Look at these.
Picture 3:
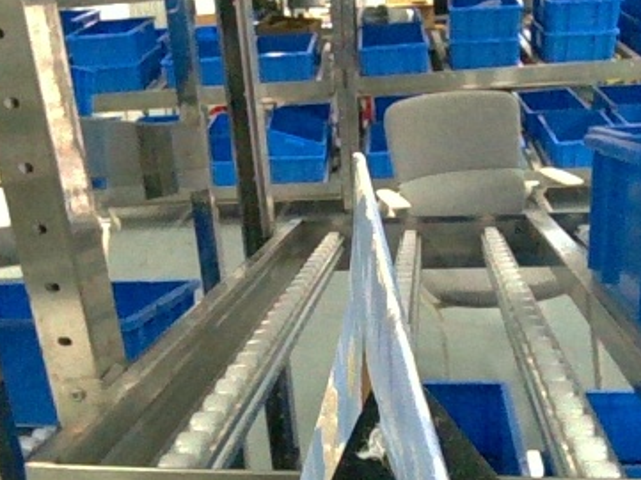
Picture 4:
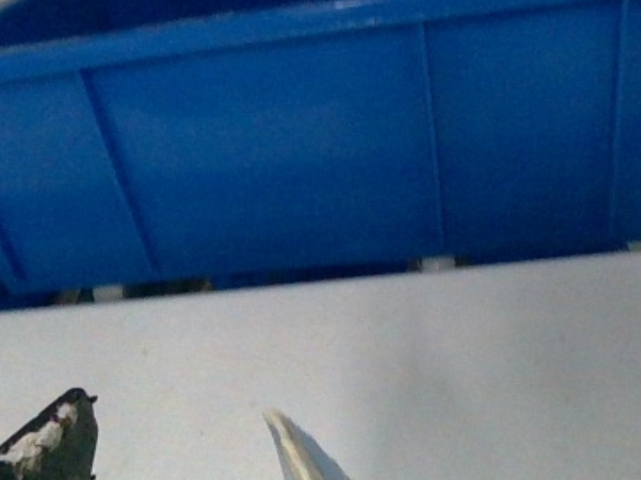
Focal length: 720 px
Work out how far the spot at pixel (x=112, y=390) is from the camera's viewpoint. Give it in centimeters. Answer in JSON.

{"value_cm": 36.1}

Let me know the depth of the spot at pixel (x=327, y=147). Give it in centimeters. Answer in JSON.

{"value_cm": 40.9}

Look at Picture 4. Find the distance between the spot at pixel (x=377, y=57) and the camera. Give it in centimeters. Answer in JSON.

{"value_cm": 37.4}

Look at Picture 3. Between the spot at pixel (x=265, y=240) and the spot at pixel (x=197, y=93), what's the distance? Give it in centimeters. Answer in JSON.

{"value_cm": 25.9}

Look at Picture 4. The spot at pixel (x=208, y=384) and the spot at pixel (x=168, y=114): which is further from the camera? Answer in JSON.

{"value": "spot at pixel (x=168, y=114)"}

